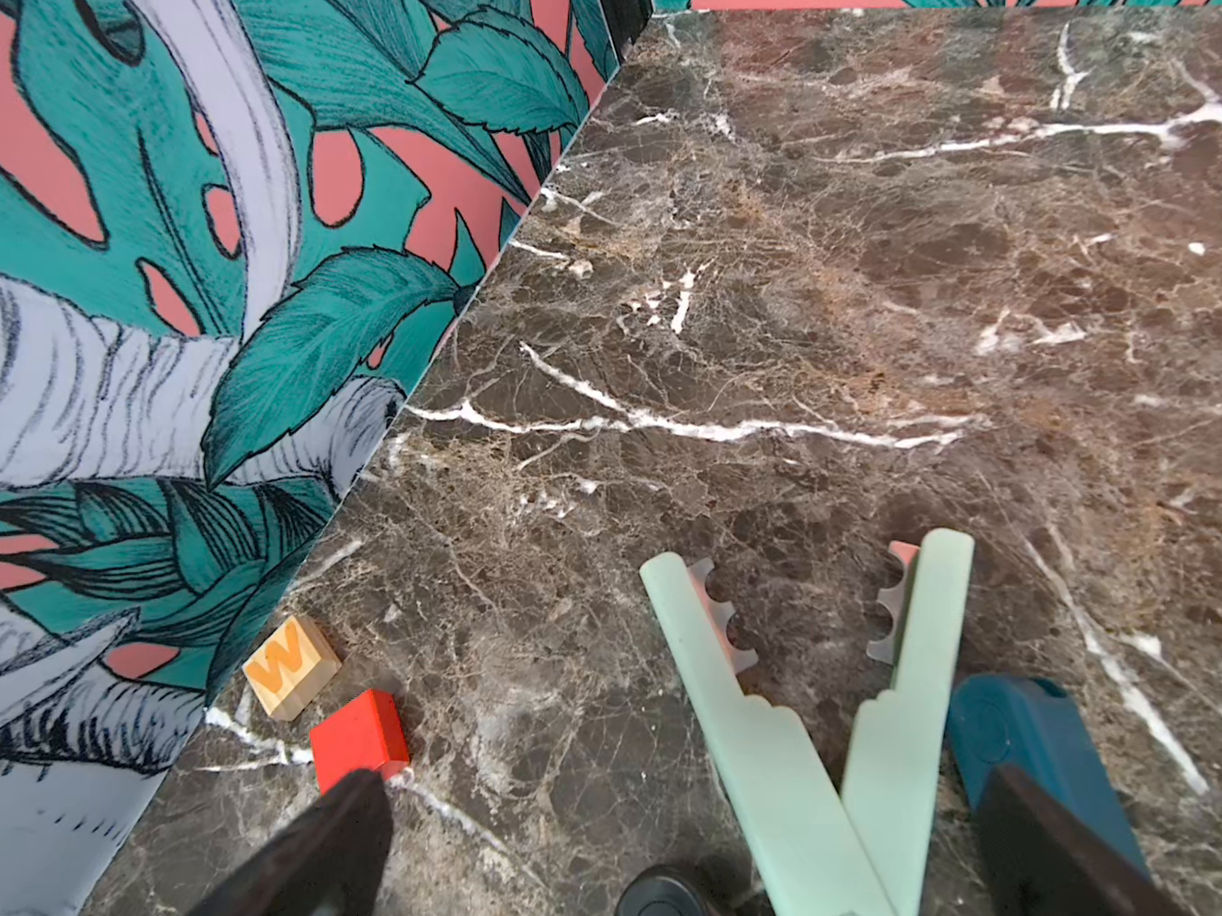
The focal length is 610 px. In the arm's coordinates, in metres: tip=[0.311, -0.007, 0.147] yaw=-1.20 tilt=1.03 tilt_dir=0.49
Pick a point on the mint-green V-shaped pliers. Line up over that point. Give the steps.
Mint-green V-shaped pliers: pixel (765, 773)
Going straight down, the gripper lands at: (748, 823)
Error right in the image ≈ 0.006 m
Error up in the image ≈ 0.013 m
Image right, in the arm's axes = (cos(yaw), sin(yaw)) = (cos(-1.20), sin(-1.20)) = (0.362, -0.932)
Image up, in the arm's axes = (-sin(yaw), cos(yaw)) = (0.932, 0.362)
Move = error right · image right + error up · image up = 0.006 · (0.362, -0.932) + 0.013 · (0.932, 0.362) = (0.014, -0.001) m
Target = tip + move = (0.311, -0.007) + (0.014, -0.001) = (0.325, -0.008) m
Length of the move = √(0.014² + (-0.001)²) = 0.014 m
Lined up to begin with (within 0.02 m)? 0.014 < 0.02, so yes
